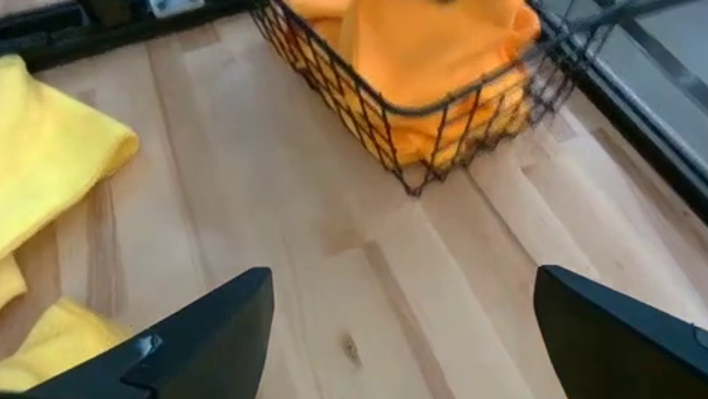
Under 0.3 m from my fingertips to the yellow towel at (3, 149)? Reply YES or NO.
NO
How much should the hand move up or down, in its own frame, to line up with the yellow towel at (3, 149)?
0.034 m down
